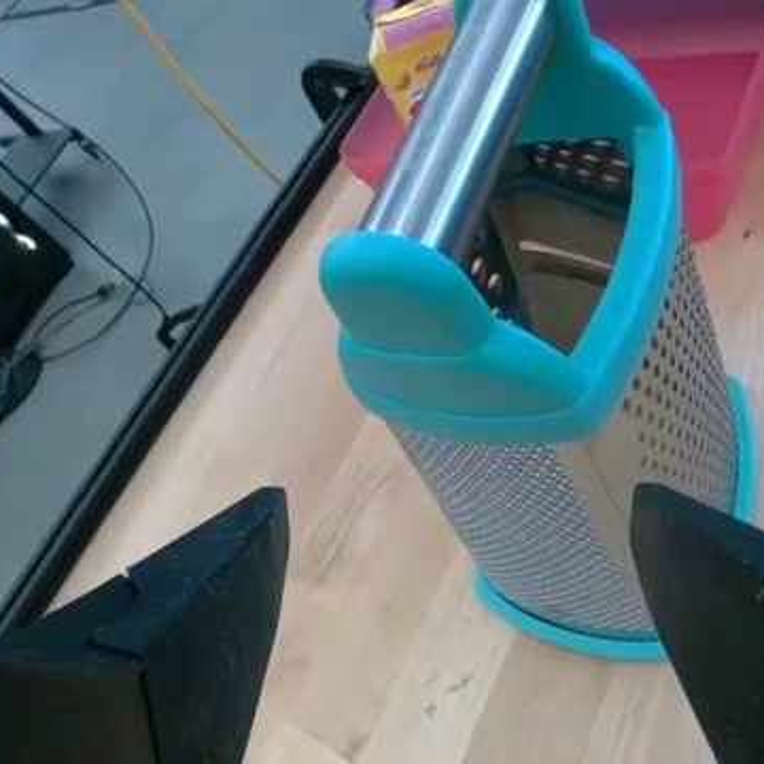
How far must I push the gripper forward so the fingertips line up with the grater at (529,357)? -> 52 millimeters.
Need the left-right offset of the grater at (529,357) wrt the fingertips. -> Right 21 millimeters.
